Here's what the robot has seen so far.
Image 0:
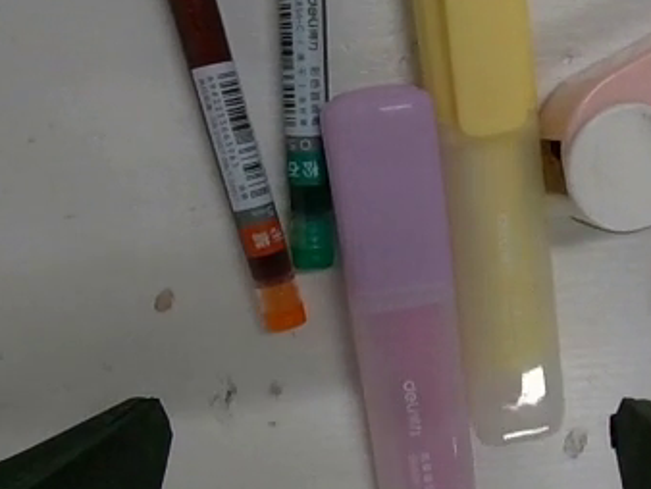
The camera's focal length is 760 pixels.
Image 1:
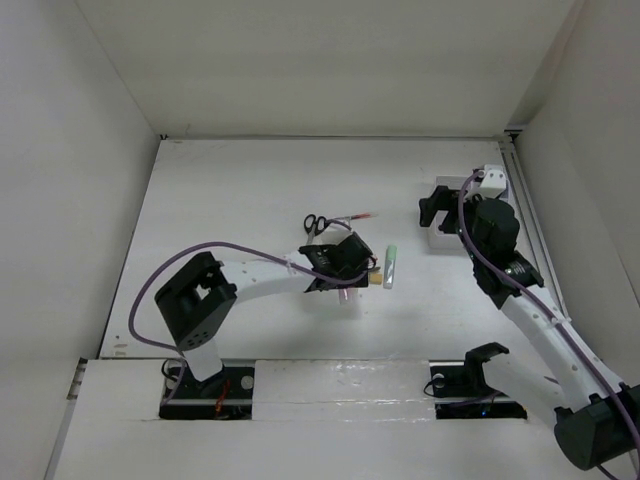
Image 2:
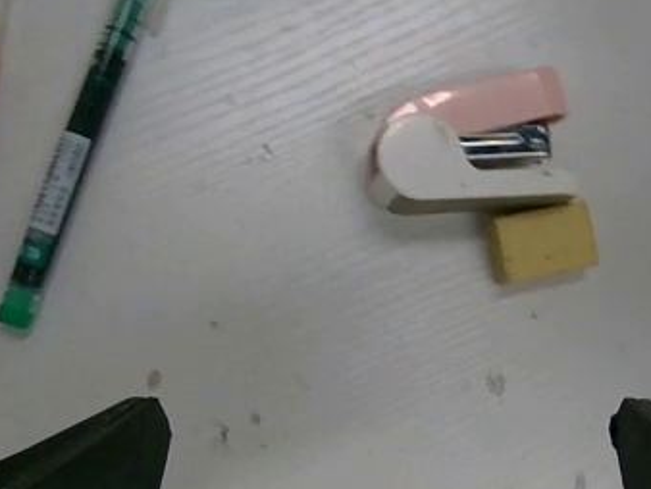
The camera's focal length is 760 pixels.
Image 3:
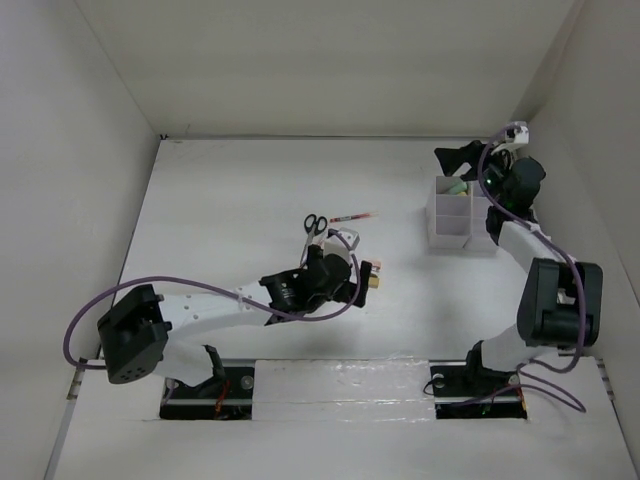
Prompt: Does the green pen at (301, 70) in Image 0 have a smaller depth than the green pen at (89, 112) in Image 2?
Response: yes

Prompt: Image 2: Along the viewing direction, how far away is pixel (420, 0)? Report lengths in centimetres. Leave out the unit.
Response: 25.5

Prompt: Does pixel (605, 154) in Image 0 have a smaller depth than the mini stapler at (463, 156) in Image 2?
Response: yes

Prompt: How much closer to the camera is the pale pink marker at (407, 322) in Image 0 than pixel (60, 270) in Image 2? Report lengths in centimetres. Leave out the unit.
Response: 7.1

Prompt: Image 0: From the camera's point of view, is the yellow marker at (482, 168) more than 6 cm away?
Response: yes

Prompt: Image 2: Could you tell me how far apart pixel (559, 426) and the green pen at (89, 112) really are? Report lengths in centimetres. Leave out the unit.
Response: 17.6

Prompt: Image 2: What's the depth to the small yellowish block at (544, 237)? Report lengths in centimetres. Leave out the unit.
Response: 23.7

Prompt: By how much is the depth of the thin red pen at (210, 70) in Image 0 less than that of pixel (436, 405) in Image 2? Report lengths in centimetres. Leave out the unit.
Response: 7.9

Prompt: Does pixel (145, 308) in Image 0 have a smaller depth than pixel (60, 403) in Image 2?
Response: yes

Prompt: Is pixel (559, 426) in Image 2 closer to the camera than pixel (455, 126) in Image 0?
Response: no

